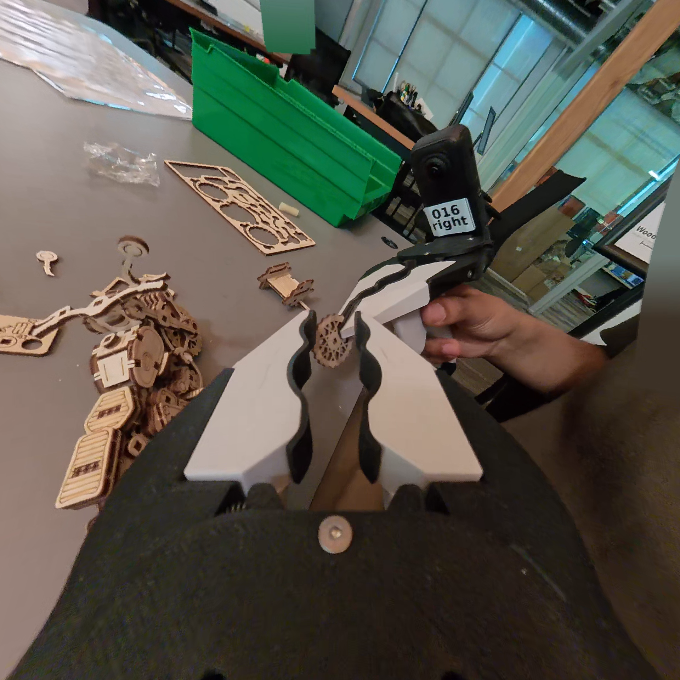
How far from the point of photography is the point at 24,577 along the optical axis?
0.322 feet

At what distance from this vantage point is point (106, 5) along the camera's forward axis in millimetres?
1603

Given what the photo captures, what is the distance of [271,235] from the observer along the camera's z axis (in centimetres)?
32.7

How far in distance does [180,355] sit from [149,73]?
0.609 meters

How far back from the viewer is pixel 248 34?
84.65 inches

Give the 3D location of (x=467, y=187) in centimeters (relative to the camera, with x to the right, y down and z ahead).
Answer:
(10.0, -11.9, 22.3)

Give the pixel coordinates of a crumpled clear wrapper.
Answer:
(121, 162)

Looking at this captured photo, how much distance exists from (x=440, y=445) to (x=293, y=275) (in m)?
0.255

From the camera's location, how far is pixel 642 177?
4.694 m

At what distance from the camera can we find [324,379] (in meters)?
0.223

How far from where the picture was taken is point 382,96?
132.4 centimetres

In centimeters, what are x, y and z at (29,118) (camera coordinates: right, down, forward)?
(-28.1, -20.1, 25.9)

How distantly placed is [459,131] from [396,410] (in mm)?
222

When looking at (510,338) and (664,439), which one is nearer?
(664,439)

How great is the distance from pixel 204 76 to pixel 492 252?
43.8 cm

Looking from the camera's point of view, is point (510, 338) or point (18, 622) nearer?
point (18, 622)

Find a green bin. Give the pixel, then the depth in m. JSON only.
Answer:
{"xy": [287, 136], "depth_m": 0.381}

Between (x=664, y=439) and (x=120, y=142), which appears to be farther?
(x=120, y=142)

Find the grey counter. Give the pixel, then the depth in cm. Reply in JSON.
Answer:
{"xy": [220, 294], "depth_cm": 22.9}

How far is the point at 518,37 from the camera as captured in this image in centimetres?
471.8

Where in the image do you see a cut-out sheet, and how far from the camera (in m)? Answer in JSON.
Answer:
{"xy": [239, 206], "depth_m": 0.333}
